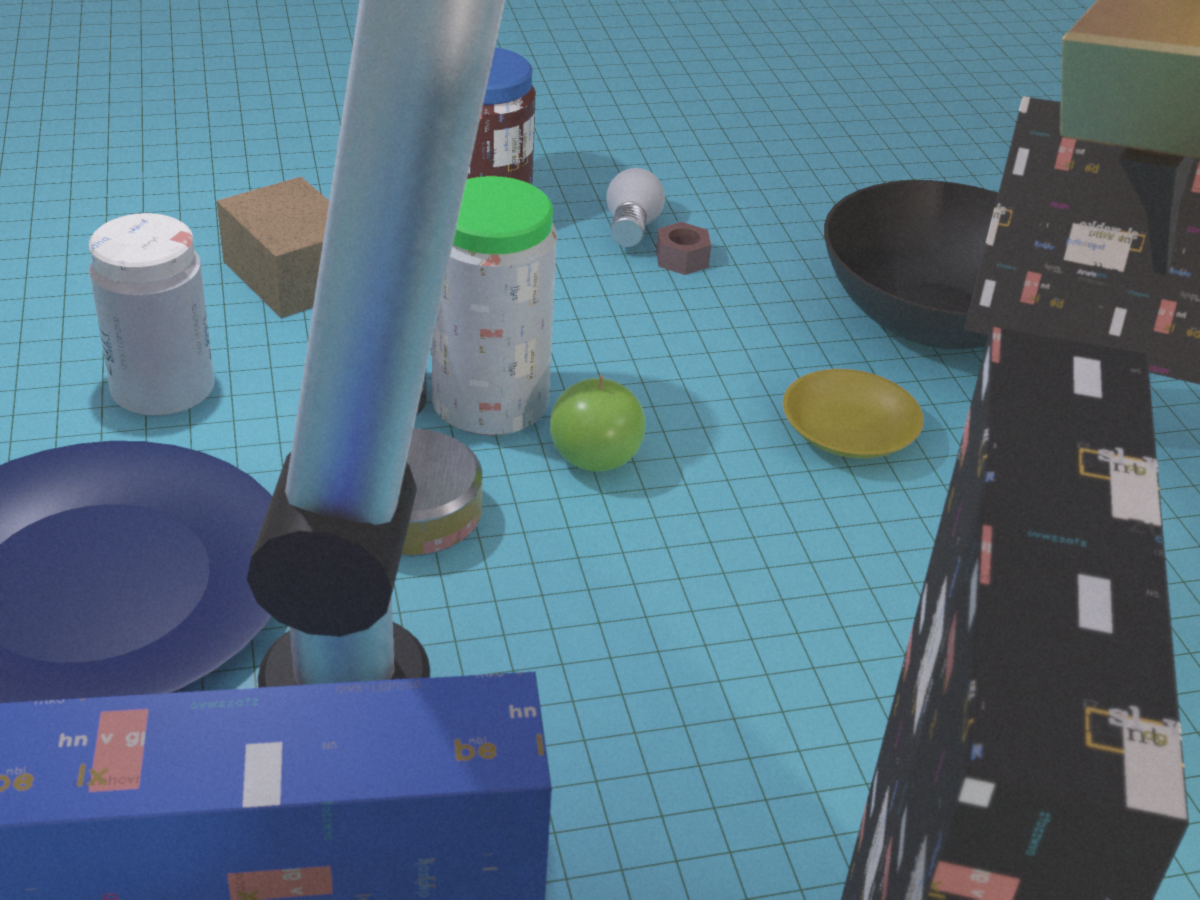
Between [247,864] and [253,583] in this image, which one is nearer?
[247,864]

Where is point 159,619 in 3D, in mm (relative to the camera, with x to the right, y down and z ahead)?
(-242, 93, 846)

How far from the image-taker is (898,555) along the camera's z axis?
92.9 centimetres

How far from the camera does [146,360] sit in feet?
3.138

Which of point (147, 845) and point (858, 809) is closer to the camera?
point (147, 845)

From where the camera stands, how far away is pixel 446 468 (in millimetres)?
913

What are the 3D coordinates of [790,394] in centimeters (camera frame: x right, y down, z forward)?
(12.6, -3.7, 102.1)

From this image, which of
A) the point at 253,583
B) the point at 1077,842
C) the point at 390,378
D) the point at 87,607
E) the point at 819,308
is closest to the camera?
the point at 1077,842

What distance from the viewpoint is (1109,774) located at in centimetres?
36.9

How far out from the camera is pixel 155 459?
938 mm

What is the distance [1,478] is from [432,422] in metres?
0.264

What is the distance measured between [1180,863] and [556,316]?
0.558 m

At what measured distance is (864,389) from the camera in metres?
1.042

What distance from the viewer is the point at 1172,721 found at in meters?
0.384

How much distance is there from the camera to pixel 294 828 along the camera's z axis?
570 mm

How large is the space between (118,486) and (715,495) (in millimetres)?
364

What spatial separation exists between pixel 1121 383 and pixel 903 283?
0.676 metres
